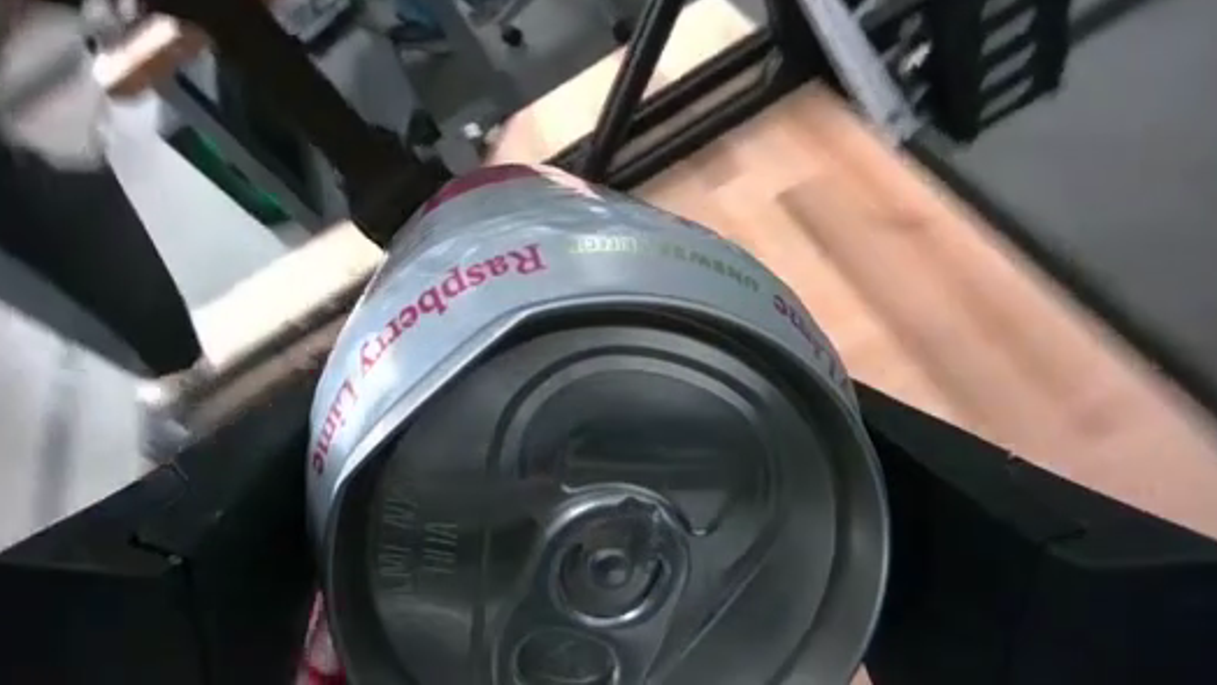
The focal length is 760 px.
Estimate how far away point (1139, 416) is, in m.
0.413
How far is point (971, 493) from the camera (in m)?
0.068
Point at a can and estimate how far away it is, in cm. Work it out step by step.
Location: (600, 495)
Edges: (312, 424), (862, 424)
Span in the image = 862 − 312 = 550 px
Actual span ≈ 5.6 cm
Distance = focal length × actual span / span in the image = 760 × 5.6 / 550 = 7.7 cm
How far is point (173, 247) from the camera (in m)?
2.663
